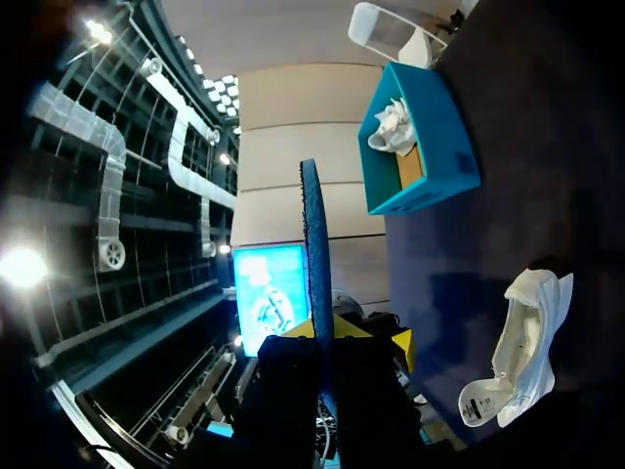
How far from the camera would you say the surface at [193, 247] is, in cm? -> 480.6
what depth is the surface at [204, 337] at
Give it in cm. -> 455.1
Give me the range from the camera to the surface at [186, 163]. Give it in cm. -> 401.4
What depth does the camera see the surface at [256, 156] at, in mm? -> 2109
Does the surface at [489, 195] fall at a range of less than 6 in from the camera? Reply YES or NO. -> NO
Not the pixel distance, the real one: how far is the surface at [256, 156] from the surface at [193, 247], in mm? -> 4087
